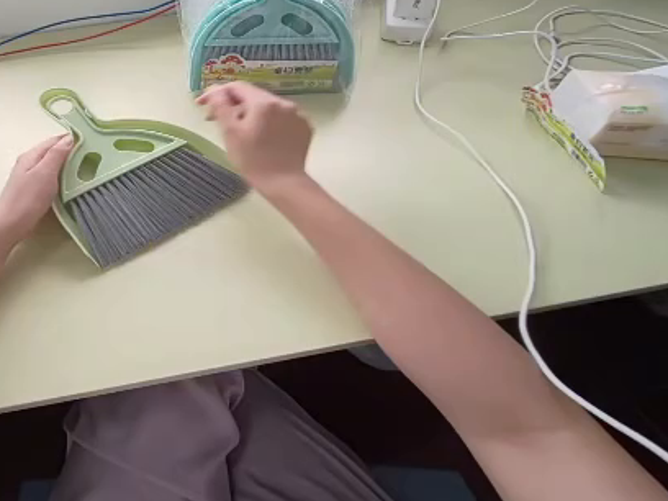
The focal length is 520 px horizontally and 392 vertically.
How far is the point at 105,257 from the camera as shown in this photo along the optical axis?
14.92 inches

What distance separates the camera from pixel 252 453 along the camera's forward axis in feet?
1.686

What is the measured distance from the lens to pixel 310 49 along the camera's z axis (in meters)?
0.513

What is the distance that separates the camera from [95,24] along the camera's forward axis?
21.52 inches

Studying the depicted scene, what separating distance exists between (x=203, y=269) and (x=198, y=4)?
33.7 cm

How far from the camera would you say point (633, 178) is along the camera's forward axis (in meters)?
0.534

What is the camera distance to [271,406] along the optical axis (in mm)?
552

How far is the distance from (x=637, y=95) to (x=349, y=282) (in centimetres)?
33.3

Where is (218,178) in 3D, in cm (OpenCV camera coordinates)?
(-9.3, -7.8, 44.8)

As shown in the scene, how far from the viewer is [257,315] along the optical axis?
0.414 m

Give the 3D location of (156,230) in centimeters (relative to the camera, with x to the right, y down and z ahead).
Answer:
(-13.5, -1.5, 40.7)

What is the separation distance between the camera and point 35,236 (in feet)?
1.169

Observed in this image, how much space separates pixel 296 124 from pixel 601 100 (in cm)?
27.1

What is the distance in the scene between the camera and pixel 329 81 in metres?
0.549

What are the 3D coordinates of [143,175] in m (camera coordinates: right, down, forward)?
(-0.150, -0.076, 0.414)
